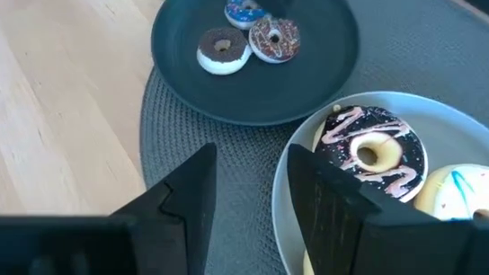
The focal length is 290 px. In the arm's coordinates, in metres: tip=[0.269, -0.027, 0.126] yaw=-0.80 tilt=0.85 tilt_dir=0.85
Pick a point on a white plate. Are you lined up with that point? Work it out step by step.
White plate: pixel (283, 207)
Where the gripper would land if lowered vertically: (254, 218)
Gap right in the picture: about 0.021 m
Gap up in the picture: about 0.005 m
Picture right, in the arm's axes = (cos(yaw), sin(yaw)) = (cos(-0.80), sin(-0.80)) = (0.697, -0.717)
Picture up, in the arm's axes = (-sin(yaw), cos(yaw)) = (0.717, 0.697)
Move = gap right * picture right + gap up * picture up = 0.021 * (0.697, -0.717) + 0.005 * (0.717, 0.697) = (0.018, -0.012) m
New position = tip + move = (0.269, -0.027) + (0.018, -0.012) = (0.287, -0.039) m
Distance to move = sqrt(0.018^2 + (-0.012)^2) = 0.022 m
Lined up (within 0.02 m)? 0.022 >= 0.02, so no
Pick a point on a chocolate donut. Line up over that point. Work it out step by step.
Chocolate donut: pixel (372, 155)
Where the gripper would land if lowered vertically: (254, 218)
Gap right in the picture: about 0.095 m
Gap up in the picture: about 0.045 m
Picture right, in the arm's axes = (cos(yaw), sin(yaw)) = (cos(-0.80), sin(-0.80)) = (0.697, -0.717)
Picture up, in the arm's axes = (-sin(yaw), cos(yaw)) = (0.717, 0.697)
Move = gap right * picture right + gap up * picture up = 0.095 * (0.697, -0.717) + 0.045 * (0.717, 0.697) = (0.098, -0.037) m
New position = tip + move = (0.269, -0.027) + (0.098, -0.037) = (0.367, -0.064) m
Distance to move = sqrt(0.098^2 + (-0.037)^2) = 0.105 m
Lined up already (within 0.02 m)? 0.105 >= 0.02, so no
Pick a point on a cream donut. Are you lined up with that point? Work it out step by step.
Cream donut: pixel (471, 194)
Where the gripper would land if lowered vertically: (254, 218)
Gap right in the picture: about 0.147 m
Gap up in the picture: about 0.009 m
Picture right, in the arm's axes = (cos(yaw), sin(yaw)) = (cos(-0.80), sin(-0.80)) = (0.697, -0.717)
Picture up, in the arm's axes = (-sin(yaw), cos(yaw)) = (0.717, 0.697)
Move = gap right * picture right + gap up * picture up = 0.147 * (0.697, -0.717) + 0.009 * (0.717, 0.697) = (0.109, -0.099) m
New position = tip + move = (0.269, -0.027) + (0.109, -0.099) = (0.378, -0.126) m
Distance to move = sqrt(0.109^2 + (-0.099)^2) = 0.147 m
Lined up (within 0.02 m)? 0.147 >= 0.02, so no
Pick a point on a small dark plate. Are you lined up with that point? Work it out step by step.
Small dark plate: pixel (237, 97)
Where the gripper would land if lowered vertically: (254, 218)
Gap right in the picture: about -0.012 m
Gap up in the picture: about 0.104 m
Picture right, in the arm's axes = (cos(yaw), sin(yaw)) = (cos(-0.80), sin(-0.80)) = (0.697, -0.717)
Picture up, in the arm's axes = (-sin(yaw), cos(yaw)) = (0.717, 0.697)
Move = gap right * picture right + gap up * picture up = -0.012 * (0.697, -0.717) + 0.104 * (0.717, 0.697) = (0.066, 0.081) m
New position = tip + move = (0.269, -0.027) + (0.066, 0.081) = (0.335, 0.054) m
Distance to move = sqrt(0.066^2 + 0.081^2) = 0.104 m
Lined up (within 0.02 m)? 0.104 >= 0.02, so no
